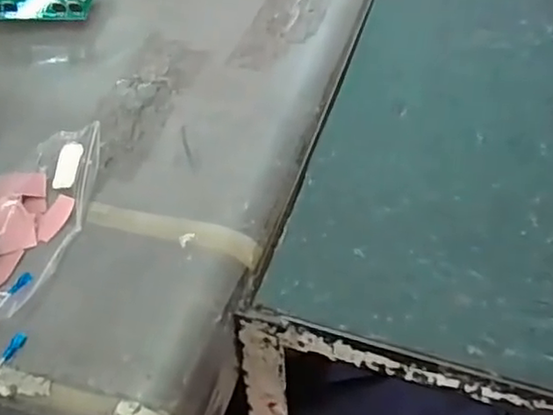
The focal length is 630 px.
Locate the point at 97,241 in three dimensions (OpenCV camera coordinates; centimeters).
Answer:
(-16.3, 3.0, 56.4)

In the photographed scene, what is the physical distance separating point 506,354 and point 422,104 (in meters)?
0.298

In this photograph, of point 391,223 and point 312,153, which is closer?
point 391,223

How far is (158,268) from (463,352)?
0.244m

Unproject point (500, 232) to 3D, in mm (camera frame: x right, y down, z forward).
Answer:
(191, 19, 575)

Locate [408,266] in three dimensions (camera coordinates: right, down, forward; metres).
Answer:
(0.107, 0.046, 0.549)

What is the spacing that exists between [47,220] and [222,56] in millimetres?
304

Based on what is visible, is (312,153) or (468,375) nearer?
(468,375)

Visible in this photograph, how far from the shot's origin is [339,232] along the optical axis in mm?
573

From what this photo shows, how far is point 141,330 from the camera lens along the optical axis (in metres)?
0.499

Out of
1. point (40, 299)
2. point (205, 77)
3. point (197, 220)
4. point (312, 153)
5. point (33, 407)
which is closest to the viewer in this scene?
point (33, 407)

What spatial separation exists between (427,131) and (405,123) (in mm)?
24

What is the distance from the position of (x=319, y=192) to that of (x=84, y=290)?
0.231 m

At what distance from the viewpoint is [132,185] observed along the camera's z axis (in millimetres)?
623

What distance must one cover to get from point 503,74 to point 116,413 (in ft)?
1.793

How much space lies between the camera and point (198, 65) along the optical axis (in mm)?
753

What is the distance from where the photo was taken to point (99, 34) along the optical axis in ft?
2.763

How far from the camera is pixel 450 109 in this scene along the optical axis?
2.268ft

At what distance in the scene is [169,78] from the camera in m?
0.736

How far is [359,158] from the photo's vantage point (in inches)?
25.16

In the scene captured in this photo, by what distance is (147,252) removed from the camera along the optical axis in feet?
1.789

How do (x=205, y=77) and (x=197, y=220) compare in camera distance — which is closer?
(x=197, y=220)

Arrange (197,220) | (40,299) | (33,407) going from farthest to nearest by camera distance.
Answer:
(197,220), (40,299), (33,407)
